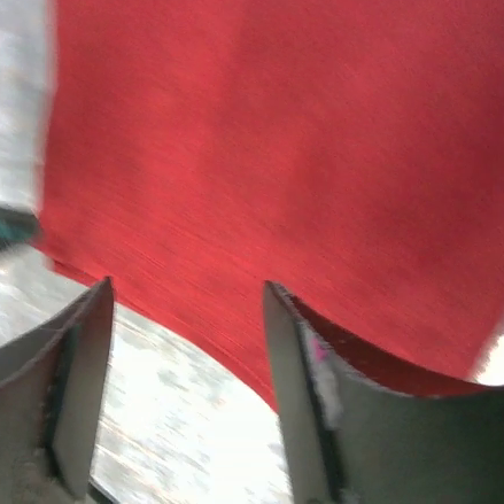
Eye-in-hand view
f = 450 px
> how far till the fingertips are even with the cloth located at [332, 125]
Reply in plain English.
6.8 cm from the fingertips.
> Operator question: is the cloth on the right of the gripper?
Yes.
